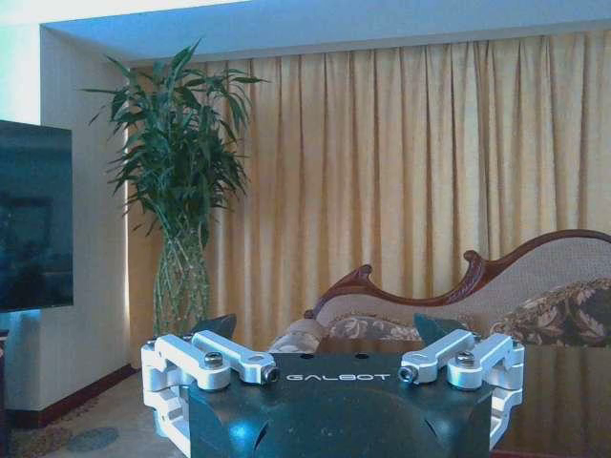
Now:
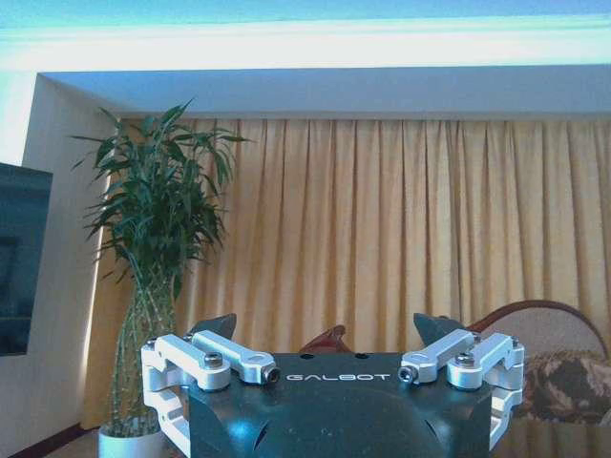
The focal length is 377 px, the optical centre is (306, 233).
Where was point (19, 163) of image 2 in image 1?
[38, 122]
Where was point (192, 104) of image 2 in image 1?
[200, 46]
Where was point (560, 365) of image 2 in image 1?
[593, 294]
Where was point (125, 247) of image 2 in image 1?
[150, 199]
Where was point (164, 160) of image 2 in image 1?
[179, 108]
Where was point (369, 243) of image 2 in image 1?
[393, 181]
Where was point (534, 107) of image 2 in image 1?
[577, 15]
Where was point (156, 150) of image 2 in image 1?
[169, 98]
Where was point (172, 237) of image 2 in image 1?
[194, 186]
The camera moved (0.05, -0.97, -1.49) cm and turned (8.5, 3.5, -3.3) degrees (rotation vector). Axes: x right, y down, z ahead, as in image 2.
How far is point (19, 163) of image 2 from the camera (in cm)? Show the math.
In image 1: (38, 122)
Lens distortion: small
Without the rotation = (38, 122) rotated by (-8.5, -3.5, 3.3) degrees = (18, 161)
Parallax in y = 161 - 163 = -2 px, too small to triangulate
Depth by eye ~ 203.5 cm
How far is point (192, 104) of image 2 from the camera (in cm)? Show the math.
In image 1: (200, 46)
Lens distortion: small
Without the rotation = (200, 46) rotated by (-8.5, -3.5, 3.3) degrees = (191, 103)
Parallax in x = 191 - 192 = -1 px, too small to triangulate
Depth by eye ~ 250.2 cm
